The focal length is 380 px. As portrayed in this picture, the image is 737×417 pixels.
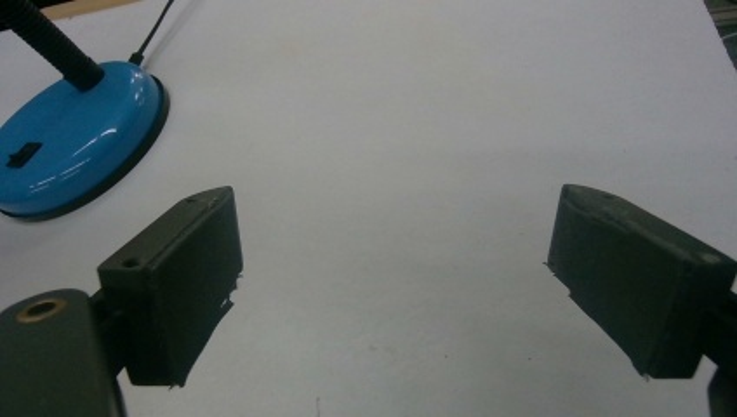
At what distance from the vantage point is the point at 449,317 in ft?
0.479

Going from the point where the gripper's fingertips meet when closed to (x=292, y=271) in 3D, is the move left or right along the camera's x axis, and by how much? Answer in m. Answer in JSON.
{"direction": "left", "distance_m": 0.044}

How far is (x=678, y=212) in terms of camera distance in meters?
0.145

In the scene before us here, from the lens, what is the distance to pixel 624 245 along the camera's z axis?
74mm

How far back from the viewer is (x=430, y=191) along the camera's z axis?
0.180 m

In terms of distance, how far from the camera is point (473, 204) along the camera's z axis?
0.170 metres

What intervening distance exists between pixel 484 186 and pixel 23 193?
282mm

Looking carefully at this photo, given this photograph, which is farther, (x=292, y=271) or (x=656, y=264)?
(x=292, y=271)

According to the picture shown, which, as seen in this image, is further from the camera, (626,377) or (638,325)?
(626,377)

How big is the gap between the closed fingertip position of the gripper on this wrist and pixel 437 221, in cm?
6.2

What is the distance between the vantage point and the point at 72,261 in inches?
8.74

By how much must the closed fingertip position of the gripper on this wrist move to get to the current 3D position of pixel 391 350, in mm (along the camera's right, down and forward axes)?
(0, 48, 33)

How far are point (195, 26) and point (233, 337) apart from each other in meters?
0.309

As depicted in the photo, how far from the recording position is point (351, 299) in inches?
6.32

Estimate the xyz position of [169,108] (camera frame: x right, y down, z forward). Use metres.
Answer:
(-0.150, -0.075, 0.283)

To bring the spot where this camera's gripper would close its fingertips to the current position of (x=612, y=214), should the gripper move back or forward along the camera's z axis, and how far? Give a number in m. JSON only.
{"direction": "back", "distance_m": 0.034}

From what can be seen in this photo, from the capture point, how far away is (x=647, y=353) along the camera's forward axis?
7.0cm

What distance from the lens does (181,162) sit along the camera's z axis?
0.799 ft

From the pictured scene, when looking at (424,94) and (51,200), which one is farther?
(51,200)

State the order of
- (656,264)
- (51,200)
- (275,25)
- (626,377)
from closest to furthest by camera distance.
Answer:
(656,264) < (626,377) < (51,200) < (275,25)

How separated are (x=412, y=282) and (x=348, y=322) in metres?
0.031

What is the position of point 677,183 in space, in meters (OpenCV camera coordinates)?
(0.125, -0.010, 0.151)

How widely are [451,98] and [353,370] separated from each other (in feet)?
0.488

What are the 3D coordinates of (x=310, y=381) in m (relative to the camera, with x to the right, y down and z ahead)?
(-0.022, 0.068, 0.147)

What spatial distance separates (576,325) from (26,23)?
1.175 feet

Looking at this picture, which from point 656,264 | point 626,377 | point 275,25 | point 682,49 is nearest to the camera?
point 656,264

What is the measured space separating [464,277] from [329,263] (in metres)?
0.060
